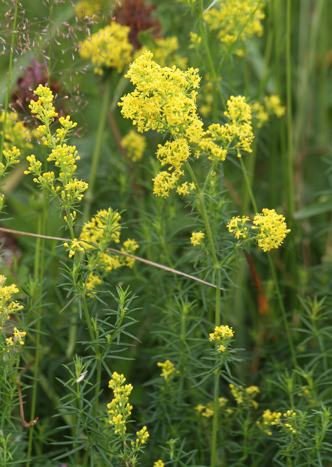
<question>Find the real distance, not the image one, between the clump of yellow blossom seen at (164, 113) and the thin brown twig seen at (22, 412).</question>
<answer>about 18.0 cm</answer>
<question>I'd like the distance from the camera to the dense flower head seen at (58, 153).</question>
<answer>about 33.5 cm</answer>
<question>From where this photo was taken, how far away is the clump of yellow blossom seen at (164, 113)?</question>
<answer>about 34.0 cm</answer>
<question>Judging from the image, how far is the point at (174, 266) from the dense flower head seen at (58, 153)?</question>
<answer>about 14.0 cm</answer>
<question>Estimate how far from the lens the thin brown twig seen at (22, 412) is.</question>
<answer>about 36.5 cm</answer>
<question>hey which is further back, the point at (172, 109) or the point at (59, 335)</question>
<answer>the point at (59, 335)</answer>
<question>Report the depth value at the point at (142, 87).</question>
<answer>about 33.7 cm</answer>
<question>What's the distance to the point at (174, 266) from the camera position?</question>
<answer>about 44.5 cm</answer>
